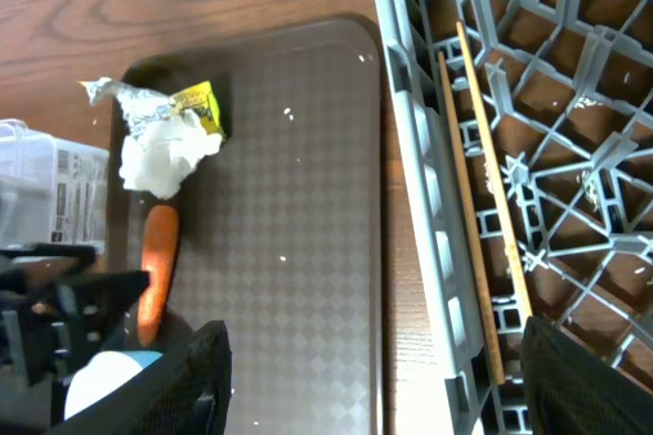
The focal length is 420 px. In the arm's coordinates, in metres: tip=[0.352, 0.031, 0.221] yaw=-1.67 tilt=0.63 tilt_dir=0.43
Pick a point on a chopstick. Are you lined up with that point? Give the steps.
Chopstick: pixel (482, 287)
Going straight down, the gripper lands at: (484, 283)
Error right in the image ≈ -0.002 m
Error up in the image ≈ -0.003 m
Image right, in the arm's axes = (cos(yaw), sin(yaw)) = (cos(-1.67), sin(-1.67)) = (-0.099, -0.995)
Image up, in the arm's axes = (-sin(yaw), cos(yaw)) = (0.995, -0.099)
Move = error right · image right + error up · image up = -0.002 · (-0.099, -0.995) + (-0.003) · (0.995, -0.099) = (-0.003, 0.002) m
Target = tip + move = (0.352, 0.031) + (-0.003, 0.002) = (0.349, 0.033) m
Length of the move = √((-0.003)² + 0.002²) = 0.004 m
Lined up (within 0.02 m)? 0.004 < 0.02, so yes
